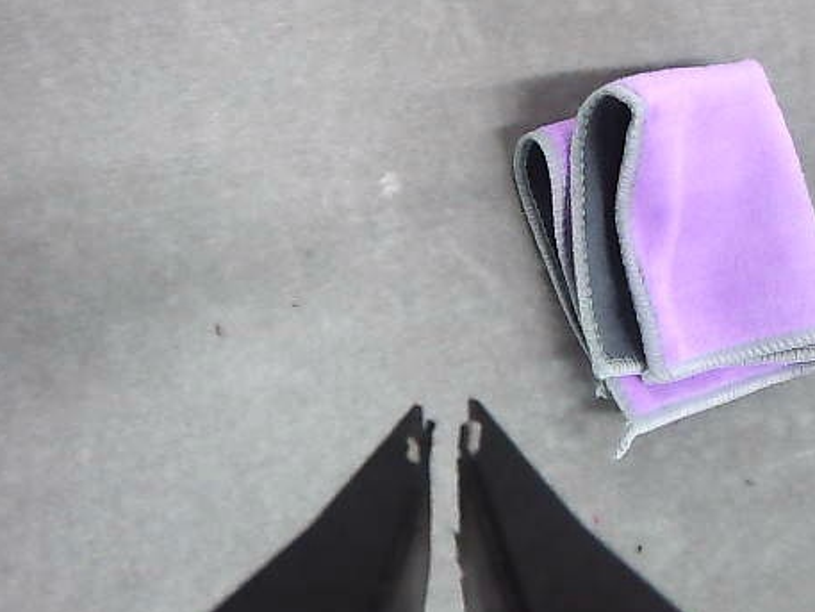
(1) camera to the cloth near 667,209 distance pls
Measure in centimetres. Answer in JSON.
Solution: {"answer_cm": 32.3}
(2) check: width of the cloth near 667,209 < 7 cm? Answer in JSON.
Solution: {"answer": false}
